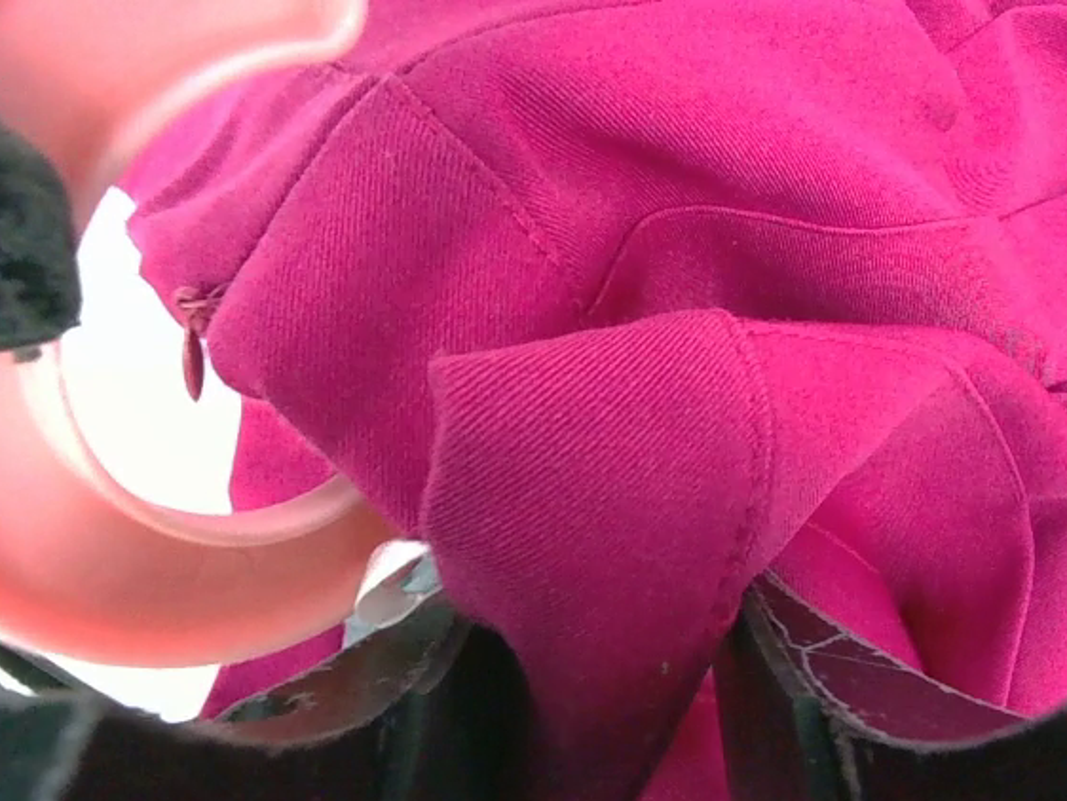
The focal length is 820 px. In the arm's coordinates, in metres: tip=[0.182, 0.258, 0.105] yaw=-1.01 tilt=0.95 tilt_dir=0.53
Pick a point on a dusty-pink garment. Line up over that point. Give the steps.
Dusty-pink garment: at (900, 298)
Where the gripper would land: (611, 550)
Offset right in the picture ≈ 0.052 m
Offset up in the picture ≈ 0.045 m
Picture right, in the arm's axes = (cos(yaw), sin(yaw)) = (cos(-1.01), sin(-1.01)) = (0.532, -0.847)
Picture up, in the arm's axes = (-sin(yaw), cos(yaw)) = (0.847, 0.532)
Move = offset right × picture right + offset up × picture up = 0.052 × (0.532, -0.847) + 0.045 × (0.847, 0.532) = (0.066, -0.020) m
Goal = tip + move = (0.182, 0.258) + (0.066, -0.020) = (0.248, 0.238) m
Length of the move = √(0.066² + (-0.020)²) = 0.069 m
Already lined up (within 0.02 m)? 0.069 ≥ 0.02, so no
